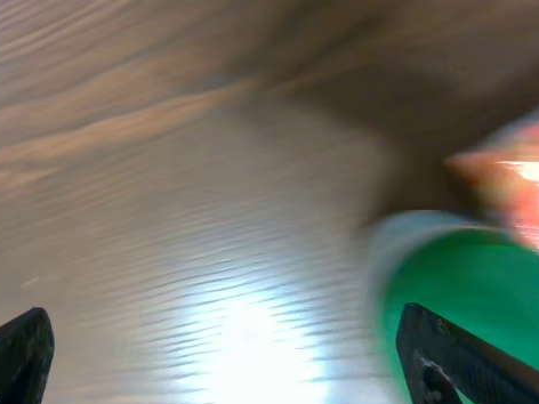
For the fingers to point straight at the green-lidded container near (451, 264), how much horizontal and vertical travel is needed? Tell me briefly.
Go 7.5 cm right and 0.5 cm up.
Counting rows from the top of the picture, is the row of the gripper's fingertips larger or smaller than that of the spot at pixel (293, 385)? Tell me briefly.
The row number is smaller for the gripper's fingertips.
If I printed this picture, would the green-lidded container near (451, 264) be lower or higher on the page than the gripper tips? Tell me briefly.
The green-lidded container near (451, 264) is higher in the picture.
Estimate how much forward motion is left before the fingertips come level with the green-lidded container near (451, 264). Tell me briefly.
2.8 cm.
